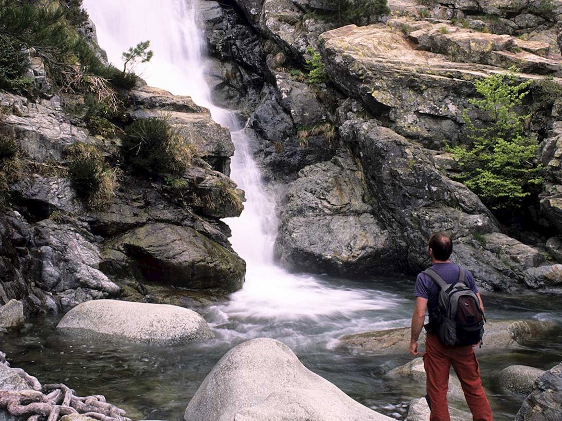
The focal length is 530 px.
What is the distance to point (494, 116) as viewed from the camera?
17.3m

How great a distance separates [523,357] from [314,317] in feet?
14.0

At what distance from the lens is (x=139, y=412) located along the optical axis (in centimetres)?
605

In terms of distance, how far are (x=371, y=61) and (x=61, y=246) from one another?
504 inches

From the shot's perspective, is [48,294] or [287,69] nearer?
[48,294]

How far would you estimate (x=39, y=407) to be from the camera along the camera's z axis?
4884 millimetres

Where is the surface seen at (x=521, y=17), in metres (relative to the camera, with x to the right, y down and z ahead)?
(9.93, -8.01, 22.38)

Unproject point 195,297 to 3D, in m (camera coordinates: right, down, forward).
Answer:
(-1.98, 2.01, 12.12)

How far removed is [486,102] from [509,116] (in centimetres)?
82

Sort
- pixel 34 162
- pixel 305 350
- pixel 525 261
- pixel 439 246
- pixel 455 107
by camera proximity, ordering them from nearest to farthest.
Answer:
pixel 439 246 → pixel 305 350 → pixel 34 162 → pixel 525 261 → pixel 455 107

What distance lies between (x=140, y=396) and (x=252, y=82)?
20.6 m

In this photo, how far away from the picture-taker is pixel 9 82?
1288 centimetres

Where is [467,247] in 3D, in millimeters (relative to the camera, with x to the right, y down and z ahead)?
(5591, 1108, 16160)

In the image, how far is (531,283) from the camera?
14843mm

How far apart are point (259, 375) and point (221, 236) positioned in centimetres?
814

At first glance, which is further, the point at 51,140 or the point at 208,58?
the point at 208,58

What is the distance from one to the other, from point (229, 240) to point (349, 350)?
338 inches

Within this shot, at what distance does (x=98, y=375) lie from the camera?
7141mm

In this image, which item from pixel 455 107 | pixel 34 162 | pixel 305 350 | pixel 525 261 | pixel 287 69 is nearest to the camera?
pixel 305 350

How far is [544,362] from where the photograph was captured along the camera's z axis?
29.3 feet

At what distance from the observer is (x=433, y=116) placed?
18.1 meters

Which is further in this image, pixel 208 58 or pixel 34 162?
pixel 208 58

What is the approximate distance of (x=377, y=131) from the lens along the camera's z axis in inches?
714
